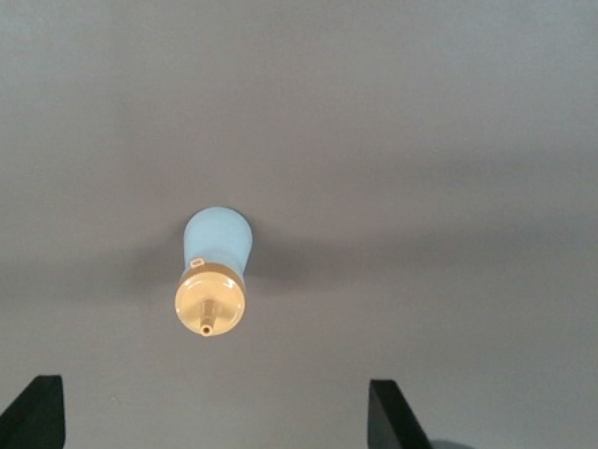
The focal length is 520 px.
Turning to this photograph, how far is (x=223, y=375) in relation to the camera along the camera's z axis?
1.928ft

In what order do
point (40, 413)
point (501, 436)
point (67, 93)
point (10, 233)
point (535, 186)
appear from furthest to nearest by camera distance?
1. point (501, 436)
2. point (535, 186)
3. point (10, 233)
4. point (67, 93)
5. point (40, 413)

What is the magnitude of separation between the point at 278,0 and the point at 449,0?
0.162 m

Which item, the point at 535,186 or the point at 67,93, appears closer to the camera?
the point at 67,93

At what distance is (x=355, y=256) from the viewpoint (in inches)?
22.14

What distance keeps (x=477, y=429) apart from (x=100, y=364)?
447 mm

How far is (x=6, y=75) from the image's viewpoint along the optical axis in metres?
0.470

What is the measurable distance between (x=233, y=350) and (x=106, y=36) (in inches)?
13.86

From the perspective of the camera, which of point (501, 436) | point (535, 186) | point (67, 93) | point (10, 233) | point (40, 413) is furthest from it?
point (501, 436)

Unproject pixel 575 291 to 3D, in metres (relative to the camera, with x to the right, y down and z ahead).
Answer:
(0.304, 0.073, 0.602)

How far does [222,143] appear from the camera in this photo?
0.511 m

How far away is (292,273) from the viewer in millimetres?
560

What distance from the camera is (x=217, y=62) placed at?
0.488 metres

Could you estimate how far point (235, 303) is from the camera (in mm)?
391

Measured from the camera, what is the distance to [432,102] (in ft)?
1.715

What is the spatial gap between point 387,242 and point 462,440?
272mm

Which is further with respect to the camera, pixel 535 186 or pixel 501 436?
pixel 501 436

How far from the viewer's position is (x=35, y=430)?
128mm

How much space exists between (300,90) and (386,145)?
103 mm

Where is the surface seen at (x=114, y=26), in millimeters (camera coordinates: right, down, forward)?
(-173, -187, 468)

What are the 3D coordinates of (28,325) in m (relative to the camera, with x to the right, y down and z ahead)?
(-0.294, 0.111, 0.546)

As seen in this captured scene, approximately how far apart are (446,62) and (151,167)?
30.9 cm

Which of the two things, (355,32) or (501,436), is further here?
(501,436)
